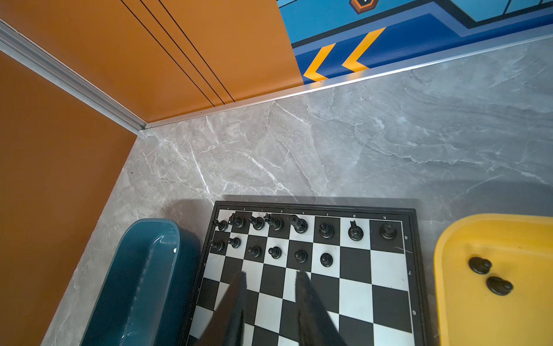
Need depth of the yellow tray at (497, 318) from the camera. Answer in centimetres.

20.0

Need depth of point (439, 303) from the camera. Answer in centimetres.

17.4

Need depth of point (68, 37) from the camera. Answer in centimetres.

43.4

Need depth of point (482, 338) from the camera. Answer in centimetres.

19.9

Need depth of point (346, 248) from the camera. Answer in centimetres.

26.0

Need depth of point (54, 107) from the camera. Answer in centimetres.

50.8

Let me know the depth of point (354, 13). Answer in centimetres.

33.0

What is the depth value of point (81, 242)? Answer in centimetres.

53.7

